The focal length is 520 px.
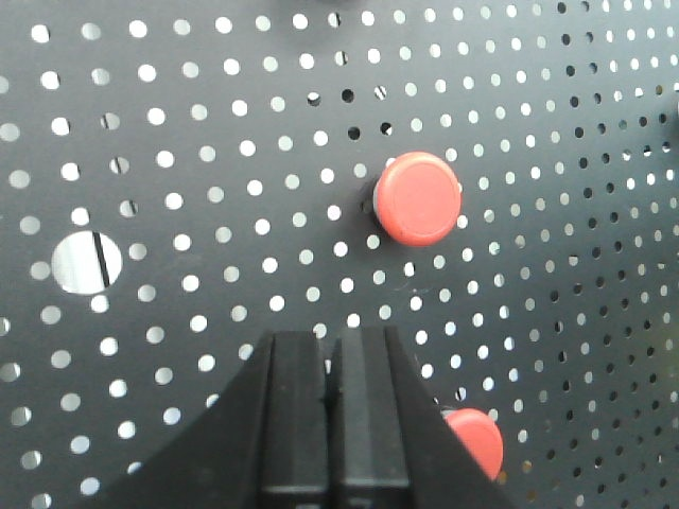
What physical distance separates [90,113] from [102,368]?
91mm

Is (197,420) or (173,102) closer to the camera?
(197,420)

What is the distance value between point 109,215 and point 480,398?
0.610ft

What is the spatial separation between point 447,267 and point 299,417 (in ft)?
0.564

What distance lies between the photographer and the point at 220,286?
20.5cm

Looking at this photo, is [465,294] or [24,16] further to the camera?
[465,294]

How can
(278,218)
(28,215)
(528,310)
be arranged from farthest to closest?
(528,310), (278,218), (28,215)

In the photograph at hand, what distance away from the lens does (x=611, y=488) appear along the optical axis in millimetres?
293

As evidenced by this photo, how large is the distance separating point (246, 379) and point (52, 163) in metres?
0.134

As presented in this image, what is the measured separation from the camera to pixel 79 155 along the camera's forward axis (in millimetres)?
187

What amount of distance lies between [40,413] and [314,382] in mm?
137

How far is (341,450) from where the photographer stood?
0.076m

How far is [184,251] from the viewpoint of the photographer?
0.200 metres

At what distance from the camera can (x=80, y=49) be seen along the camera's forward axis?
0.187m

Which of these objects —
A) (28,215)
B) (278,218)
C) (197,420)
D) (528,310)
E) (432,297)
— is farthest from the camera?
(528,310)

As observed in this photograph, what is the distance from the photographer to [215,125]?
20.4cm

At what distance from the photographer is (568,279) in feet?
0.899

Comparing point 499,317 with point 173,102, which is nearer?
point 173,102

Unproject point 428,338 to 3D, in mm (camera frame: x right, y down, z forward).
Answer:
(45, 49, 242)

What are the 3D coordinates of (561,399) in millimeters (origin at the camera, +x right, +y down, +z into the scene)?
(121, 87, 275)

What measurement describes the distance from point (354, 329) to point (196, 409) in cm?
12.2

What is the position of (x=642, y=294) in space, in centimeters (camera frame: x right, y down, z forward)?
(17.7, 3.5, 29.9)

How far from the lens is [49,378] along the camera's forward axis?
0.604 feet
